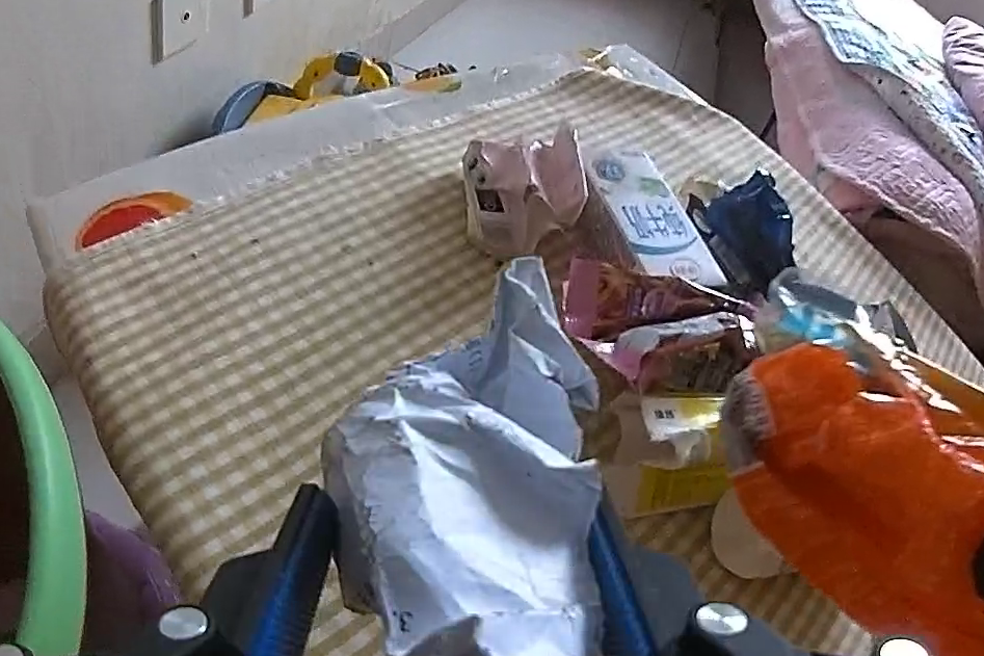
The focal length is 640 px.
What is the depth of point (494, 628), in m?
0.083
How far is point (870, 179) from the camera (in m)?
0.482
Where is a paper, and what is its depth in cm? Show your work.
Location: (461, 486)
Edges: (331, 494), (600, 482)
Span in the image = √((600 - 331)² + (494 - 482)²) = 269 px
Physical span ≈ 4.6 cm
Distance from the camera = focal length · physical span / span in the image = 640 · 4.6 / 269 = 10.9 cm
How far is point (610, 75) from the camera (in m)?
0.491
